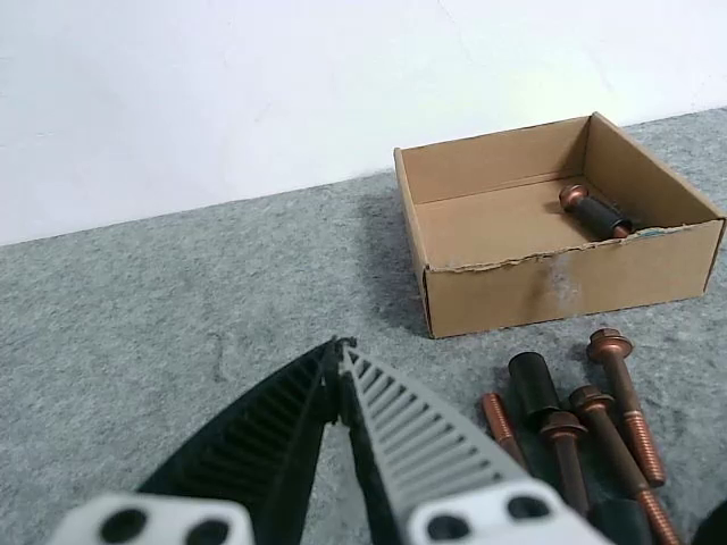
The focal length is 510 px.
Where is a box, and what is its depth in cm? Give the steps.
Pixel: (544, 266)
Edge pixels: (411, 247), (701, 195)
Size in the image = sqrt((701 - 411)^2 + (247 - 195)^2) = 295 px
Physical size: about 15.3 cm
Distance = focal length * physical size / size in the image = 510 * 15.3 / 295 = 26.5 cm
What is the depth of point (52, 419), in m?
0.289
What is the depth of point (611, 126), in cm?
34.6
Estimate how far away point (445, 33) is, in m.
0.405
